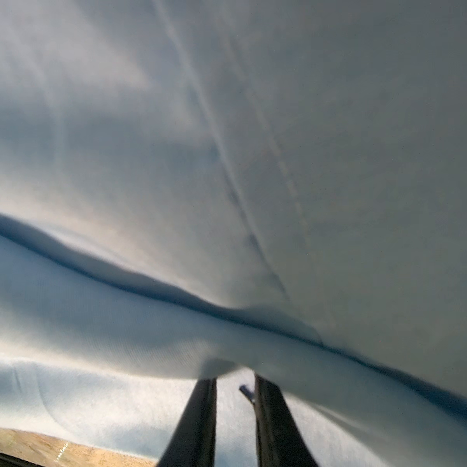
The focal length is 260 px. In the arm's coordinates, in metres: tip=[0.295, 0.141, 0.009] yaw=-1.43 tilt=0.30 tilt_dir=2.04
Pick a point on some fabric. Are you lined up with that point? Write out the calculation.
Fabric: at (33, 209)
Where the gripper would land: (233, 371)
Gap right in the image ≈ -0.056 m
Gap up in the image ≈ 0.058 m
Image right, in the arm's axes = (cos(yaw), sin(yaw)) = (cos(-1.43), sin(-1.43)) = (0.140, -0.990)
Image up, in the arm's axes = (-sin(yaw), cos(yaw)) = (0.990, 0.140)
Move = gap right * image right + gap up * image up = -0.056 * (0.140, -0.990) + 0.058 * (0.990, 0.140) = (0.050, 0.064) m
Target = tip + move = (0.295, 0.141) + (0.050, 0.064) = (0.345, 0.205) m
Distance to move = sqrt(0.050^2 + 0.064^2) = 0.081 m
Lined up (within 0.02 m)? 0.081 >= 0.02, so no
